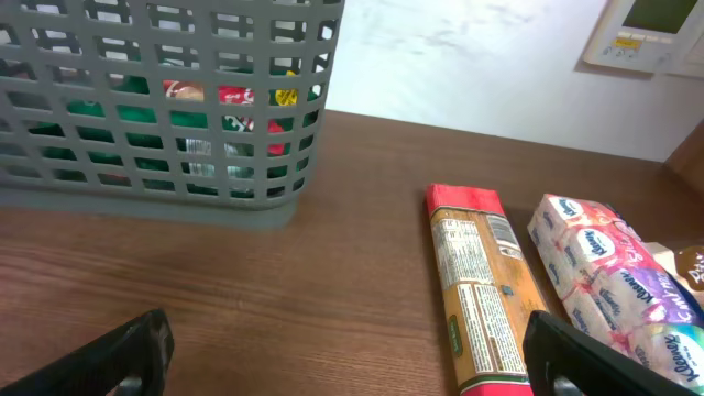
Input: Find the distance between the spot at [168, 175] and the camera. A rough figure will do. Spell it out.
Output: Two hundred ninety-one millimetres.
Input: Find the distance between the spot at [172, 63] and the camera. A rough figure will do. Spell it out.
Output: Two hundred thirty-seven millimetres.
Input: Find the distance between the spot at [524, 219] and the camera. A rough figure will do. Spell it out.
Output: Four hundred twenty-seven millimetres.
